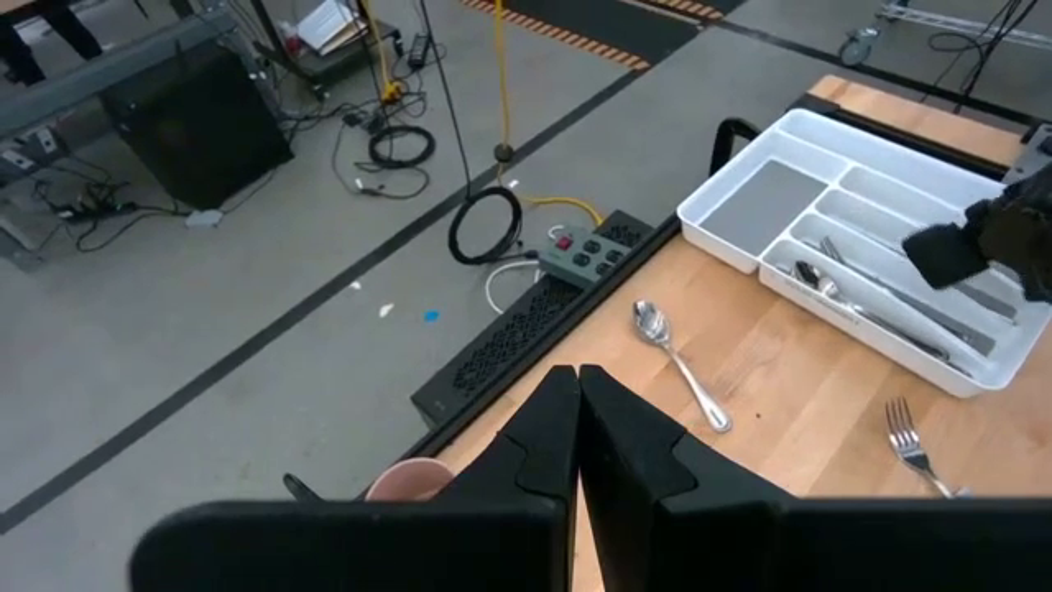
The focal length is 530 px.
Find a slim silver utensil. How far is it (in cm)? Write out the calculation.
Location: (651, 321)
Opposite edges: (635, 303), (730, 426)
Size in pixels = √((730 - 635)² + (426 - 303)²) = 155 px
Physical size ≈ 17.5 cm
Distance = focal length × physical size / size in pixels = 530 × 17.5 / 155 = 59.8 cm
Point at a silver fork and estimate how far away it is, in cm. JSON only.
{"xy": [904, 436], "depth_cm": 53.5}
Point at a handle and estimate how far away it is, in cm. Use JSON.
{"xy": [714, 411], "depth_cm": 57.3}
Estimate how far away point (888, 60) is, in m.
2.303
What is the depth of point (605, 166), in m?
2.105
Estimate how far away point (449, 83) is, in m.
2.621
